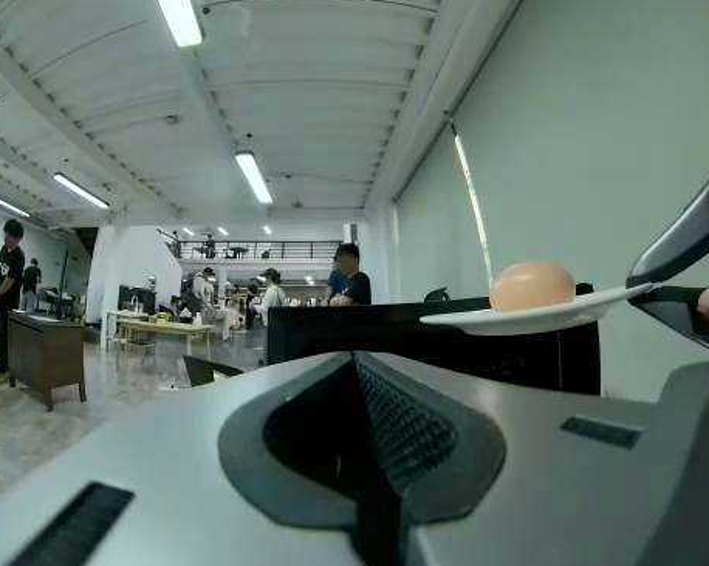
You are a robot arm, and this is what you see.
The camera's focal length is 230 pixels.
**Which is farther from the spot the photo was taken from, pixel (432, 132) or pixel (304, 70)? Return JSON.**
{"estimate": "pixel (432, 132)"}

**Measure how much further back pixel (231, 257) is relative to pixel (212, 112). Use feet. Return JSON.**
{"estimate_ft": 6.8}

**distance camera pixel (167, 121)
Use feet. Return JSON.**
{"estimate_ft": 5.9}

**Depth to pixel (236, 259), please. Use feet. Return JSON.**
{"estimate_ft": 12.8}

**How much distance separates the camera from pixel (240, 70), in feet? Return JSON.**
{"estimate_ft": 4.6}

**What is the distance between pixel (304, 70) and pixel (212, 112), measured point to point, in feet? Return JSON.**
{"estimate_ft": 3.7}

